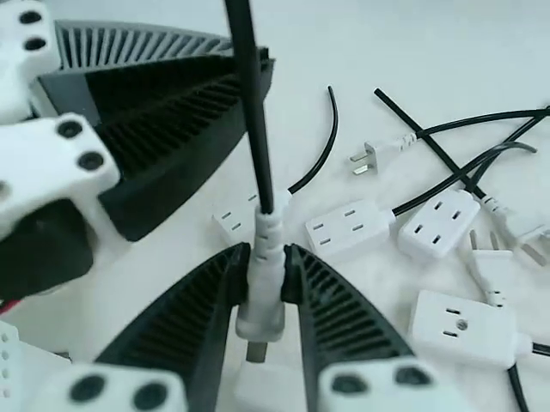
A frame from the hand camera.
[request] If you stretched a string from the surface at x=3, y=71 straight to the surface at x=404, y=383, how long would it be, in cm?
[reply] 10.7 centimeters
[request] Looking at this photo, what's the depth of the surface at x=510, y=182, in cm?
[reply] 26.4 centimeters
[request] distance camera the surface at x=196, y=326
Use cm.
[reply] 9.3 centimeters
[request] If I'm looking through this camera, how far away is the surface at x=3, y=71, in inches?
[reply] 3.4 inches
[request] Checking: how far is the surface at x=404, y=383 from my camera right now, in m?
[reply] 0.074 meters
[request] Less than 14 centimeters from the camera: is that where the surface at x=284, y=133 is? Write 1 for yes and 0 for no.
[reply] 0
